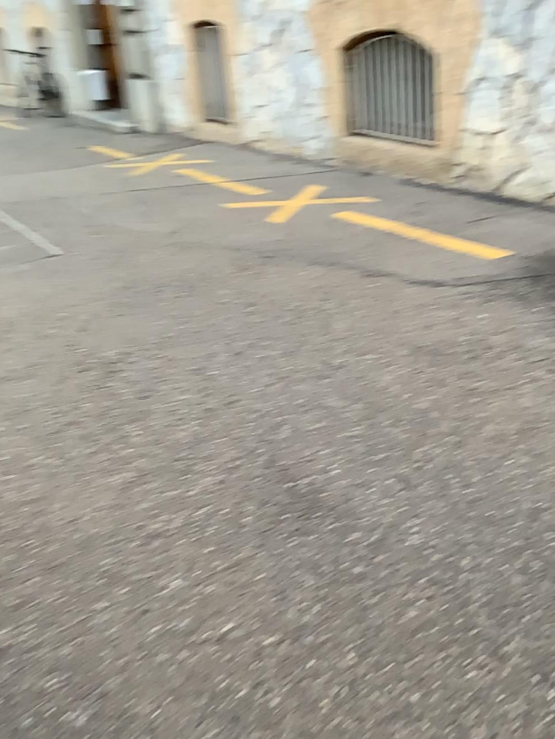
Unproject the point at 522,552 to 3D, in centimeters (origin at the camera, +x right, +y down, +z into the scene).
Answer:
(62, 46, 225)

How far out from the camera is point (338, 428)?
306cm

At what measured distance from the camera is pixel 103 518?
2703mm

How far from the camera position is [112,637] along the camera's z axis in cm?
215

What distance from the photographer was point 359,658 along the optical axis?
195cm

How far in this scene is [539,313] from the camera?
151 inches

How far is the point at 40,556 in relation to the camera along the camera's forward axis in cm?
254

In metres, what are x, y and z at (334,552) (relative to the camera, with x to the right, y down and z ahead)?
(0.15, 0.49, 2.36)

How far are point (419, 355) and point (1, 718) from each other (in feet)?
7.08

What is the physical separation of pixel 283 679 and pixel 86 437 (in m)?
1.57

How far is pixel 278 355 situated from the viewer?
149 inches

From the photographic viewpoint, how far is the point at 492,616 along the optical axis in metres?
2.03

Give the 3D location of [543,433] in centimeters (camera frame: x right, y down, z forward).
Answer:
(84, 20, 282)

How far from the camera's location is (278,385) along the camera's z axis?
11.4 ft
